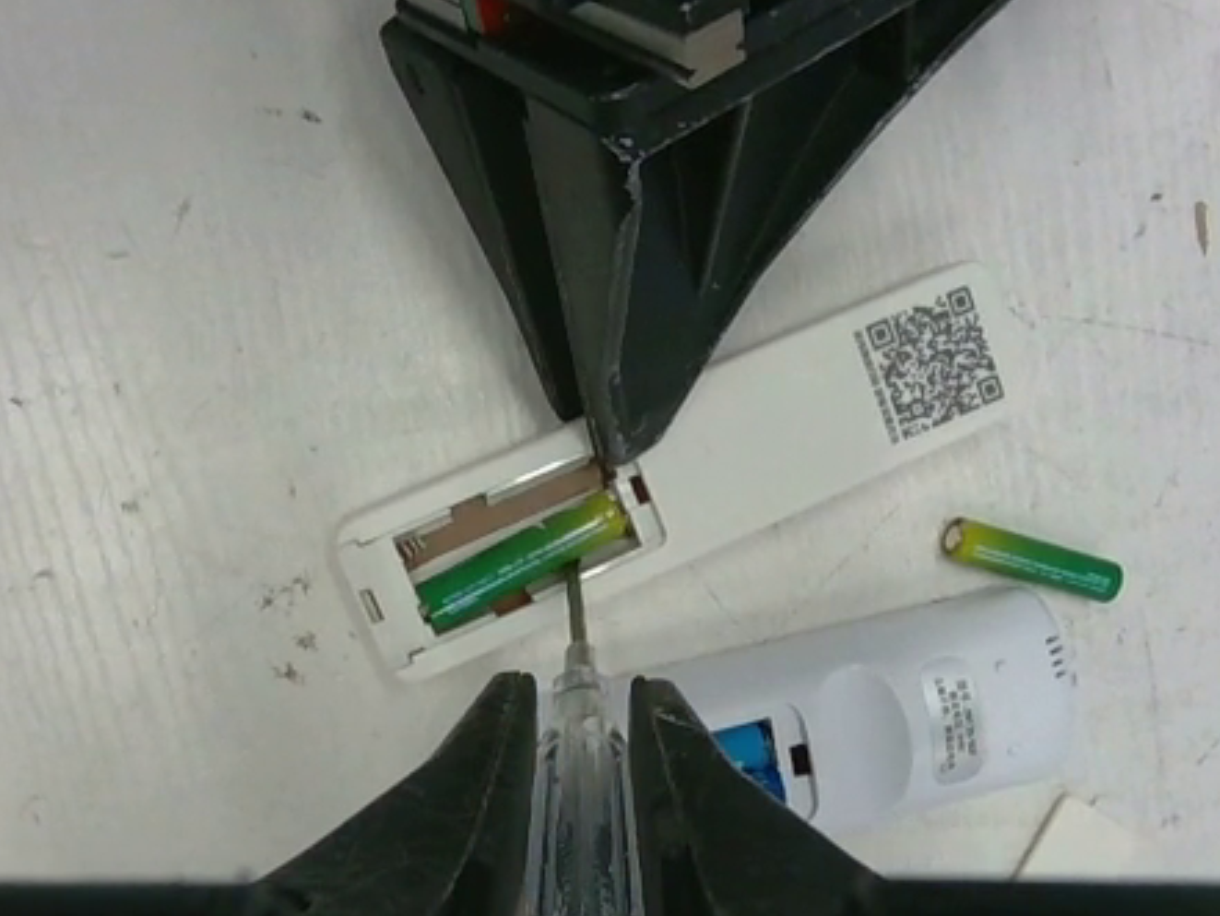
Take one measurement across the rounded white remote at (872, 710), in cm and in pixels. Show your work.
Real size ≈ 4.2 cm
Edges: (852, 622), (896, 811)
Apparent size = √((896 - 852)² + (811 - 622)²) = 194 px
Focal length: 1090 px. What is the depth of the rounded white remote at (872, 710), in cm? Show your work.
Distance from the camera = focal length × real size / apparent size = 1090 × 4.2 / 194 = 23.6 cm
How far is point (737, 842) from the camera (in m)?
0.090
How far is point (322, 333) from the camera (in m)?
0.224
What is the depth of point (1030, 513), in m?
0.259
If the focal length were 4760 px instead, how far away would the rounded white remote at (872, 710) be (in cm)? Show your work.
Distance from the camera = focal length × real size / apparent size = 4760 × 4.2 / 194 = 103.1 cm
